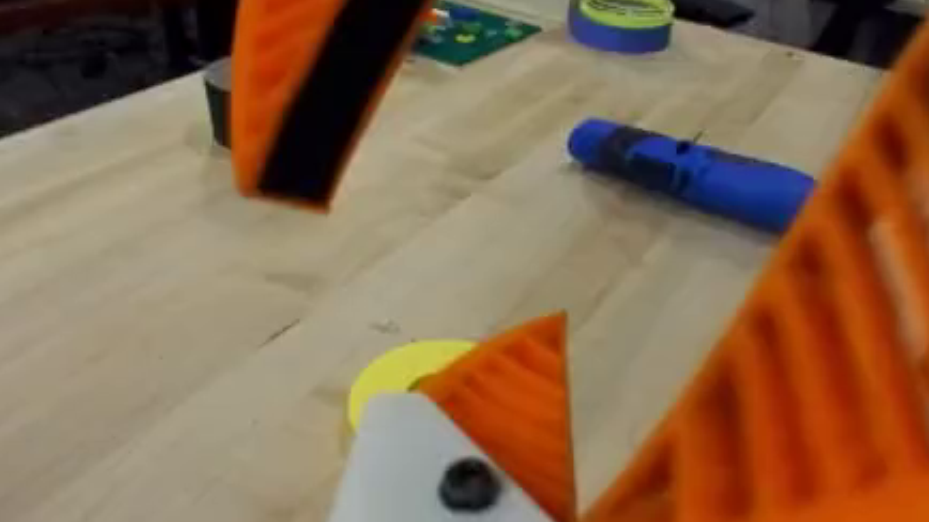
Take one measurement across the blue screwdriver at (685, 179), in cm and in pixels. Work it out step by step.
True size ≈ 4.4 cm
Edges: (679, 200), (697, 143)
Size in pixels = √((697 − 679)² + (200 − 143)²) = 60 px
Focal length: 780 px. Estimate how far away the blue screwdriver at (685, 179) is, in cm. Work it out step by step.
Depth = focal length × true size ÷ size in pixels = 780 × 4.4 ÷ 60 = 57.2 cm
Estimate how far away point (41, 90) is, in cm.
249.8
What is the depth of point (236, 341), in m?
0.412
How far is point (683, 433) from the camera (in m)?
0.104
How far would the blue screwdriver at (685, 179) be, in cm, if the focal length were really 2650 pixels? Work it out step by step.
Depth = focal length × true size ÷ size in pixels = 2650 × 4.4 ÷ 60 = 194.3 cm
